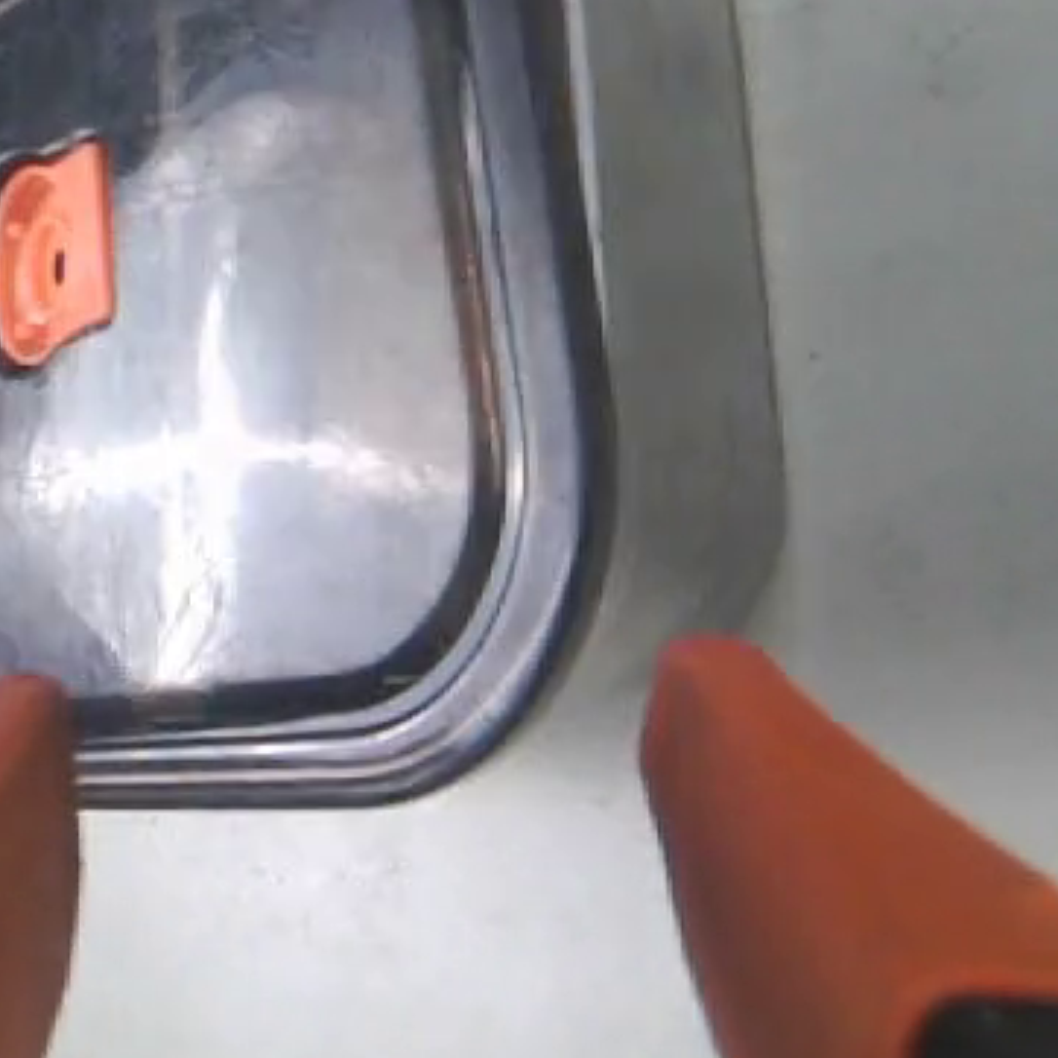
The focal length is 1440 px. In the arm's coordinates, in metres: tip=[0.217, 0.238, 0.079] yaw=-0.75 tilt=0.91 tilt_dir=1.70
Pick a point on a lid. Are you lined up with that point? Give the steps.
Lid: at (127, 235)
Where the gripper would land if lowered vertically: (897, 738)
Error right in the image ≈ -0.075 m
Error up in the image ≈ 0.067 m
Image right, in the arm's axes = (cos(yaw), sin(yaw)) = (cos(-0.75), sin(-0.75)) = (0.732, -0.682)
Image up, in the arm's axes = (-sin(yaw), cos(yaw)) = (0.682, 0.732)
Move = error right · image right + error up · image up = -0.075 · (0.732, -0.682) + 0.067 · (0.682, 0.732) = (-0.009, 0.100) m
Goal = tip + move = (0.217, 0.238) + (-0.009, 0.100) = (0.208, 0.338) m
Length of the move = √((-0.009)² + 0.100²) = 0.100 m
Lined up (within 0.02 m)? 0.100 ≥ 0.02, so no
